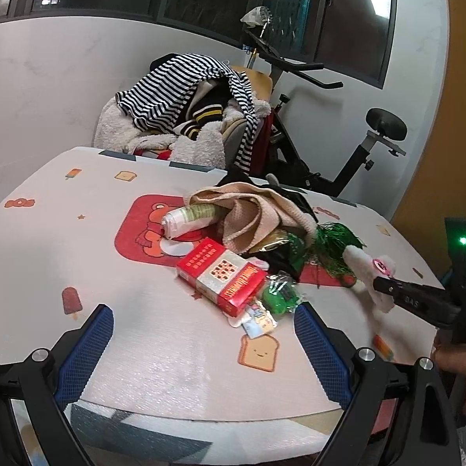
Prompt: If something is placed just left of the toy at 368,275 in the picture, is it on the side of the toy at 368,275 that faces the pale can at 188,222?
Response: yes

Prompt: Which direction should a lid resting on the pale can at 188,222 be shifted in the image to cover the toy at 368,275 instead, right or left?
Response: right

